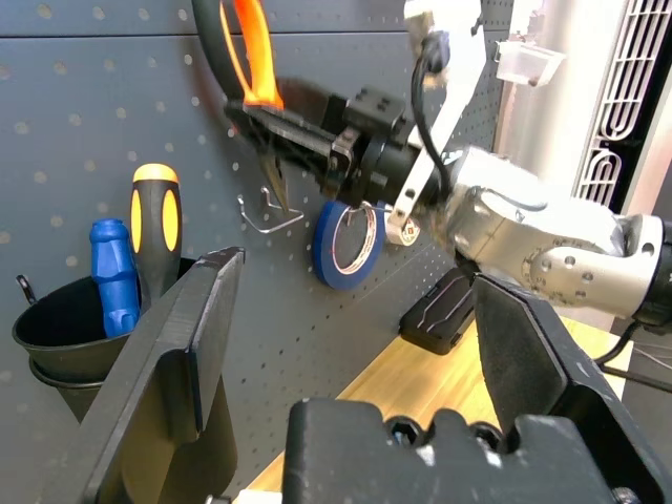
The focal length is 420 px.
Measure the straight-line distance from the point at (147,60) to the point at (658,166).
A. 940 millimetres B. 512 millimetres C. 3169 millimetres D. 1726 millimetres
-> A
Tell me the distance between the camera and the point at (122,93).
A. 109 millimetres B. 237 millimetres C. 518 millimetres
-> B
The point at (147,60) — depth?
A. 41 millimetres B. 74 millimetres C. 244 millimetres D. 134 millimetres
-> C
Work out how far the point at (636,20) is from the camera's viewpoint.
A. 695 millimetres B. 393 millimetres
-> A
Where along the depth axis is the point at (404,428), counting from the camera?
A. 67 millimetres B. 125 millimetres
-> A
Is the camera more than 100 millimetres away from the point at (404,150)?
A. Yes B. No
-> A
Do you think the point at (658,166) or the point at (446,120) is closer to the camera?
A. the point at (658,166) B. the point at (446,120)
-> B
